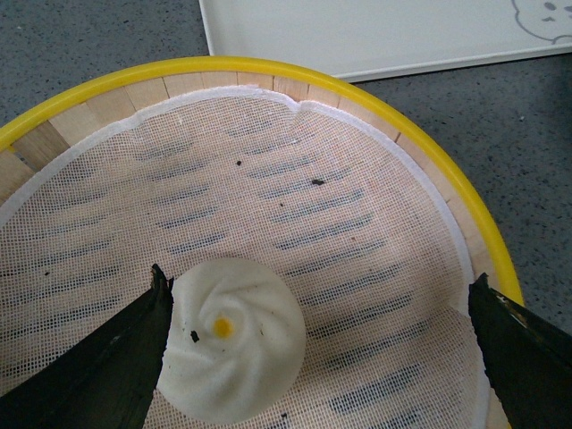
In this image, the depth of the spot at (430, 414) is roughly 13.0 centimetres.
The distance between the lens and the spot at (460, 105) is 24.4 centimetres.
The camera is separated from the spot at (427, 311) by 15.1 centimetres.
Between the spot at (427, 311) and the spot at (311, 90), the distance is 11.2 centimetres.
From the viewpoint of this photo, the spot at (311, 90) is 16.7 centimetres away.
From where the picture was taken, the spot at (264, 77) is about 16.8 centimetres away.
